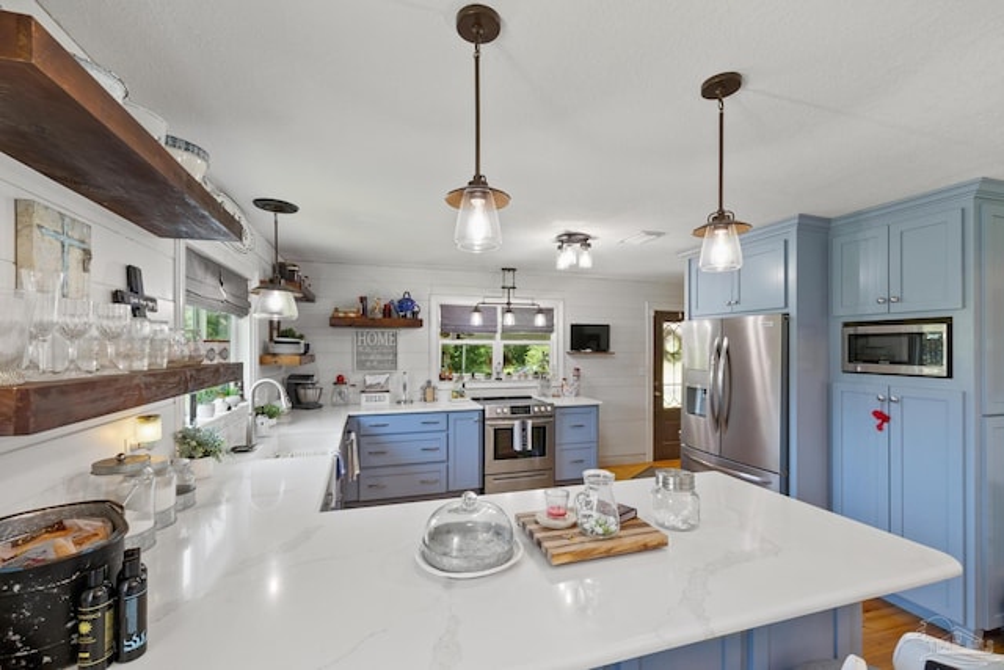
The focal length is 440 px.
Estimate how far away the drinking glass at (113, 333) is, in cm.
94.9
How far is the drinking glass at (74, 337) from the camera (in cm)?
84.2
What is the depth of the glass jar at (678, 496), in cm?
142.7
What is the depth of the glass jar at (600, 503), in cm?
128.2
